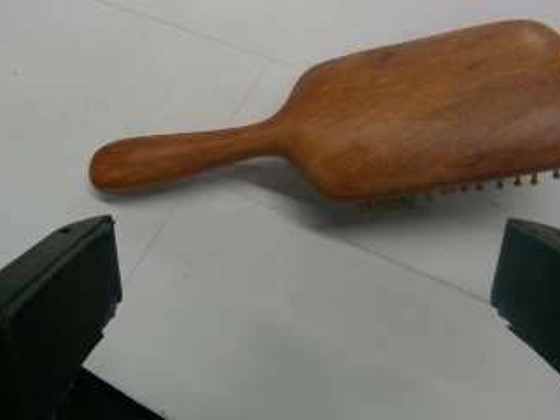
If I drew a straight line from the brush at (x=387, y=112) to the surface at (x=137, y=214), how long would it be?
136 millimetres
For my depth test, please say which of the surface at (x=137, y=214) and the surface at (x=517, y=345) is the farther object.
the surface at (x=137, y=214)
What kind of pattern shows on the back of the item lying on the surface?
Wood grain
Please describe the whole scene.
A wooden paddle hairbrush lies with its bristles facing down on a white surface marked with thin lines. Its handle points to the left, and the far end of its head is cut off by the right side of the photo. Two dark gripper fingers reach in from the lower left and the right.
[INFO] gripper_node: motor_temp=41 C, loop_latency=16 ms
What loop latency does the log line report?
16 ms
Checking: how far is the surface at (x=321, y=186) from my camera right now?
173 millimetres
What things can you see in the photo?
A wooden paddle hairbrush on a white surface, with two dark gripper fingers at the edges.
Is the brush at (x=387, y=112) or the surface at (x=496, y=18) the nearer one?
the brush at (x=387, y=112)
